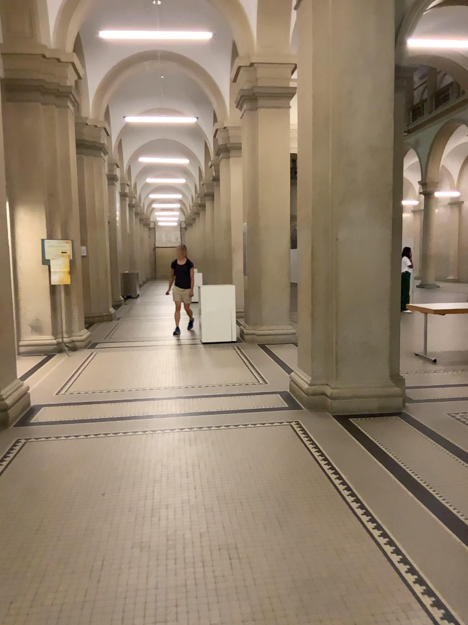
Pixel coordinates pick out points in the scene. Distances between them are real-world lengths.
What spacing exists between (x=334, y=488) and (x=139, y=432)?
1817 millimetres

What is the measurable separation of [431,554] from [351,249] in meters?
2.87

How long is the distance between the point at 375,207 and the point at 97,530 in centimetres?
357

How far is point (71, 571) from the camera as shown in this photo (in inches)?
96.6

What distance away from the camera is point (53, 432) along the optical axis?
4395mm

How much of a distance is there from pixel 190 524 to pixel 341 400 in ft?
7.72

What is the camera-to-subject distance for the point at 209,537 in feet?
8.95

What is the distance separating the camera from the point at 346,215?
4.80m

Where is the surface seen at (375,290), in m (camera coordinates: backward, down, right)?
(-4.87, -0.19, 1.32)

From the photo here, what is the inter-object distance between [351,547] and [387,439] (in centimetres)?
163

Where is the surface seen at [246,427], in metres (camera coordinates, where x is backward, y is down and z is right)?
(-4.48, 1.00, 0.10)

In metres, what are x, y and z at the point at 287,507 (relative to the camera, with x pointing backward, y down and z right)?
(-3.03, 1.15, 0.31)

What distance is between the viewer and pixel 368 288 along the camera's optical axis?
15.9ft

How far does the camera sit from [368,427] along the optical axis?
4418mm

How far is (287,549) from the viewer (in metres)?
2.60

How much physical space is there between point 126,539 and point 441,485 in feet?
6.41

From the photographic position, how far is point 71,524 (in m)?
2.88

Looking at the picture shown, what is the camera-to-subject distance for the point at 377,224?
482 cm
